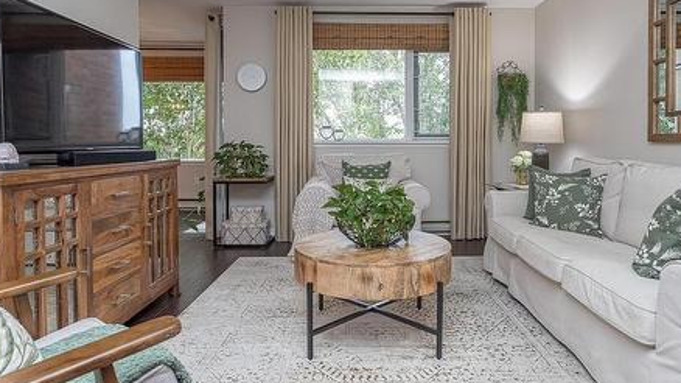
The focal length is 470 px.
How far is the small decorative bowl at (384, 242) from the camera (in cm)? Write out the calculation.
Edge pixels: (339, 230), (408, 238)
Real span ≈ 37.1 cm
Apparent span = √((408 - 339)² + (238 - 230)²) = 69 px
Depth = focal length × real span / apparent span = 470 × 37.1 / 69 = 252.7 cm
